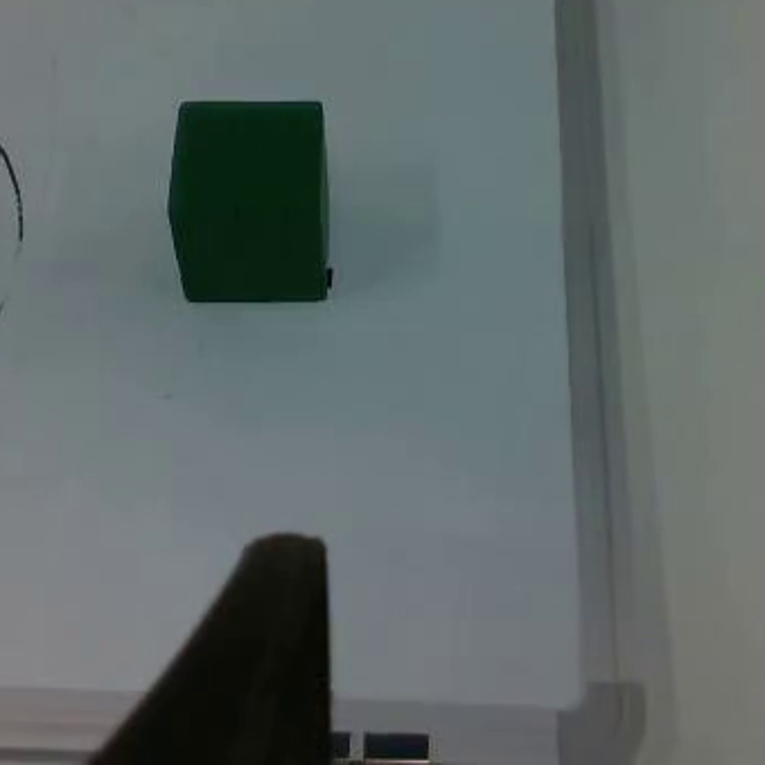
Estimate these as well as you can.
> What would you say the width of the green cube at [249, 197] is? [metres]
0.05 metres
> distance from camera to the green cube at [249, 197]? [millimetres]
430 millimetres
